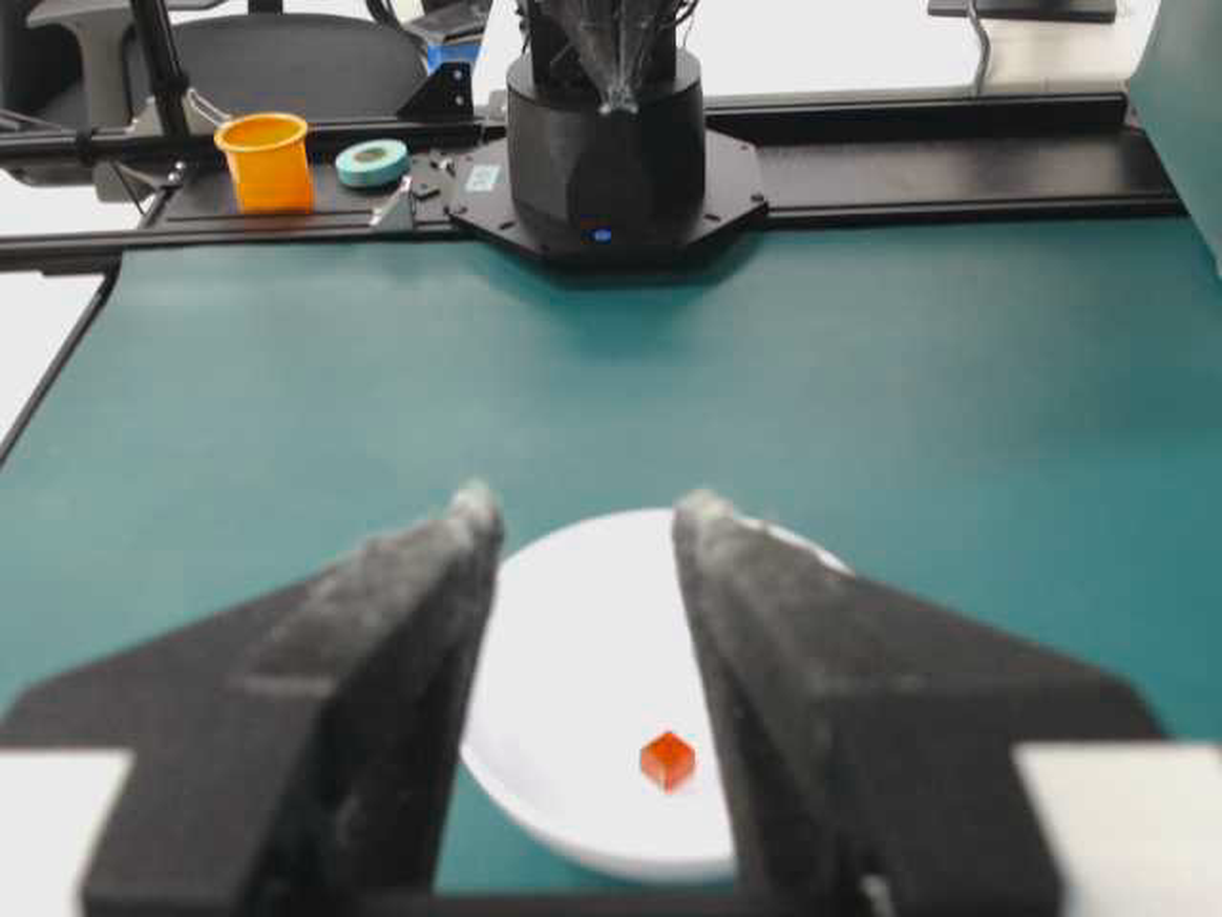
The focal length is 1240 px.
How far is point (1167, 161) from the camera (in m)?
0.808
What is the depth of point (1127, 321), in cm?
69.4
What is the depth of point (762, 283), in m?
0.739
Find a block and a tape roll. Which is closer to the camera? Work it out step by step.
Block: pixel (667, 759), depth ≈ 43.3 cm
Tape roll: pixel (375, 161), depth ≈ 85.4 cm
Compare the depths: 43.3 < 85.4
Closer to the camera: block
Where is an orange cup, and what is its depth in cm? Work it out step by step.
Position in the image: (268, 161)
Edge pixels: (228, 170), (305, 160)
Size in pixels = √((305 − 228)² + (170 − 160)²) = 78 px
Actual size ≈ 5.0 cm
Distance = focal length × actual size / size in pixels = 1240 × 5.0 / 78 = 79.5 cm
